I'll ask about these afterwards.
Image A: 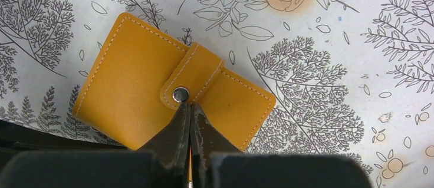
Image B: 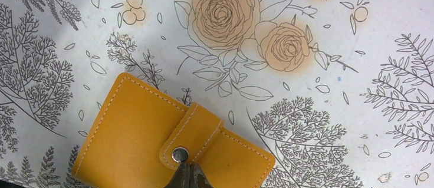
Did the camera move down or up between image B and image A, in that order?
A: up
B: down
B
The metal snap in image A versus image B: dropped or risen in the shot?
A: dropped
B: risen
B
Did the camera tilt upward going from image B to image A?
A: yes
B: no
B
